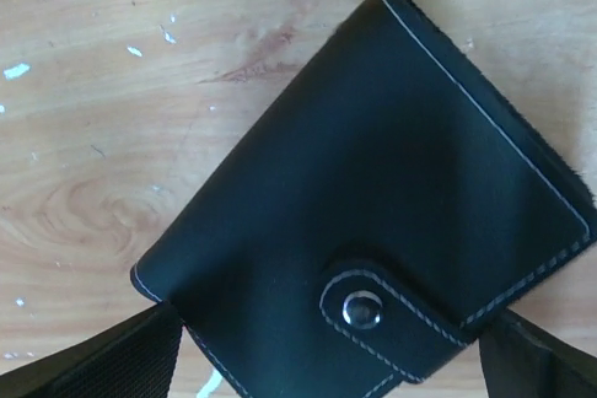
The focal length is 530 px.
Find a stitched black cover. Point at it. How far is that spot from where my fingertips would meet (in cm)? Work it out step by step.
Where the fingertips would meet: at (330, 319), depth ≈ 14.9 cm
Stitched black cover: at (390, 191), depth ≈ 11.6 cm
Ahead = object depth - fingertip depth = 11.6 - 14.9 = -3.3 cm
Right of the fingertips ≈ 1.4 cm
Down from the fingertips ≈ -3.2 cm
Straight-line distance = sqrt(ahead^2 + right^2 + down^2) = sqrt((-3.3)^2 + 1.4^2 + (-3.2)^2) = 4.8 cm
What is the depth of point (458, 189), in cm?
11.2
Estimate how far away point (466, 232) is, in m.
0.115
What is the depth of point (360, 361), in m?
0.133
